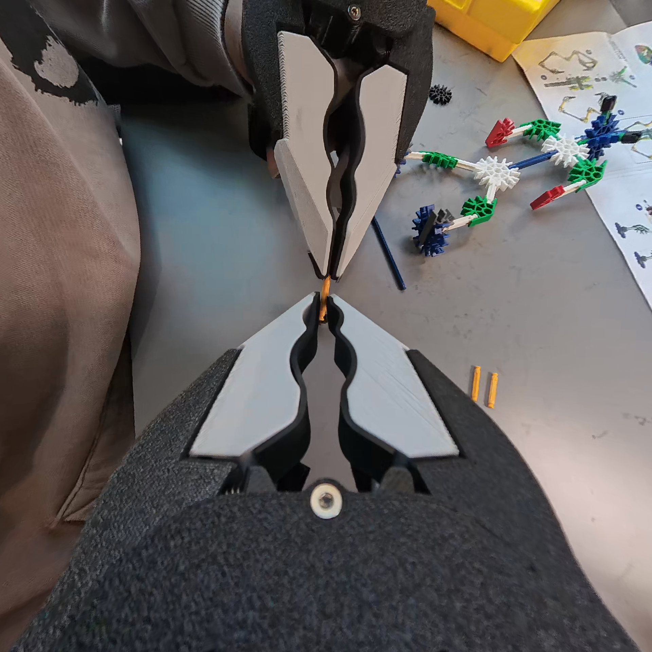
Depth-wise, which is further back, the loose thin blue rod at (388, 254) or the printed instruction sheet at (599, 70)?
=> the printed instruction sheet
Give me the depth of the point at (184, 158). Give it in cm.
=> around 23.2 centimetres
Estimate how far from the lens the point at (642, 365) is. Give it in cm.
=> around 21.6 centimetres
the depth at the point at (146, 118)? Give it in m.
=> around 0.240 metres
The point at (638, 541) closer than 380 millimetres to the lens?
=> yes
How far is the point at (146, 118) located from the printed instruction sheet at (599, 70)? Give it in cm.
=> around 47.6 centimetres
